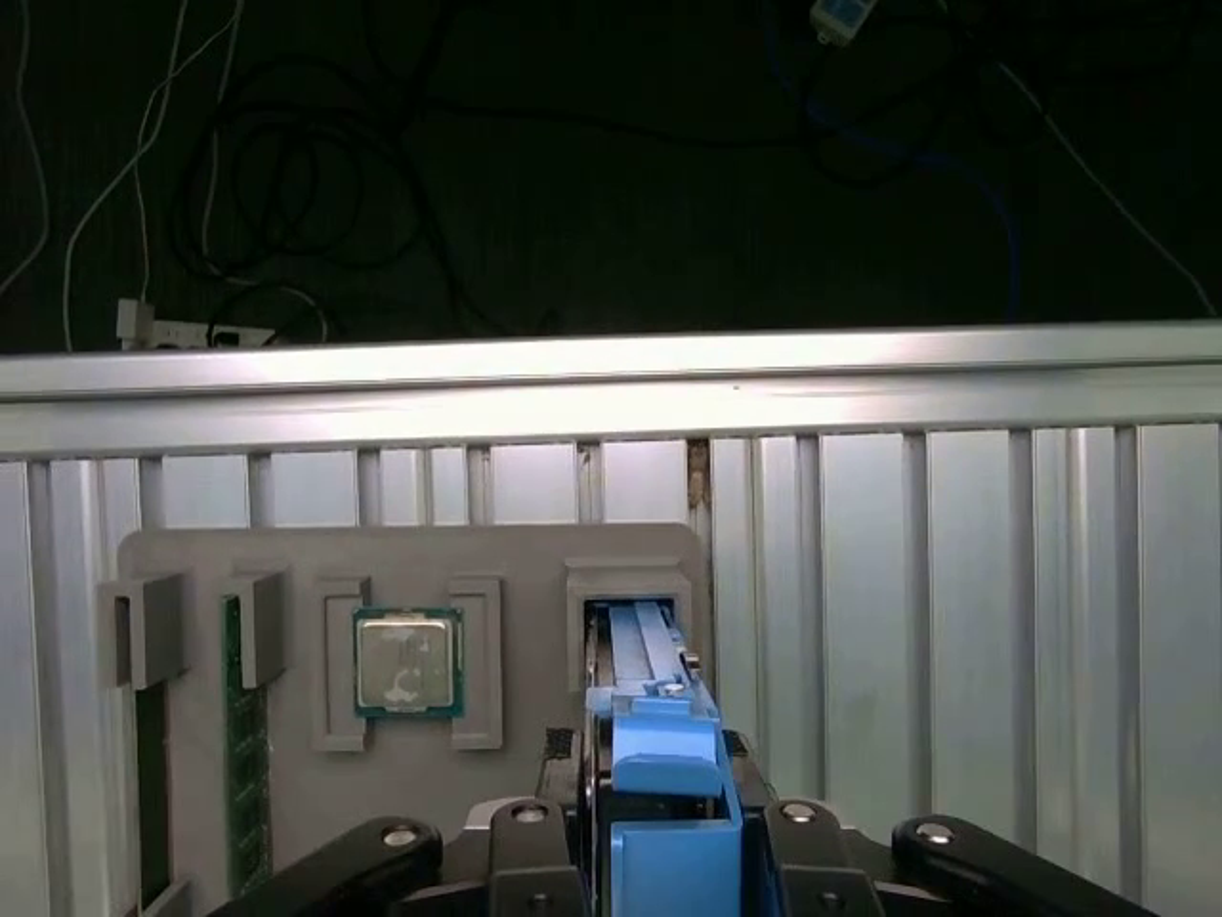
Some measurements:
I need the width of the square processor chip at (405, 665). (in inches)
Looks like 1.4 in.

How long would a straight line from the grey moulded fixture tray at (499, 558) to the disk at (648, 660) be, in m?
approx 0.101 m

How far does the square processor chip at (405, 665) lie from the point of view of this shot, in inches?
It's about 9.9 in away.

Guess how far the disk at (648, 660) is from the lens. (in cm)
Roughly 17.3 cm from the viewpoint.

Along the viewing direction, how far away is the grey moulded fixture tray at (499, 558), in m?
Looks like 0.262 m.

